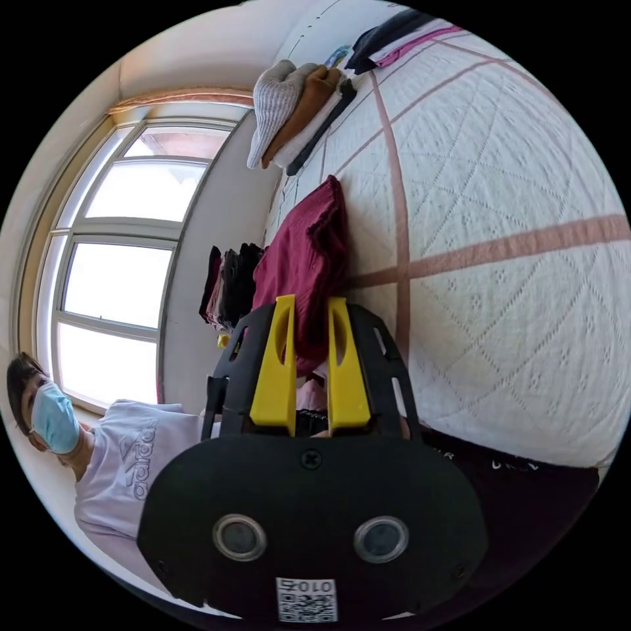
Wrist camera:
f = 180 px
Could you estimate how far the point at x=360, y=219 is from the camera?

Roughly 0.152m from the viewpoint.

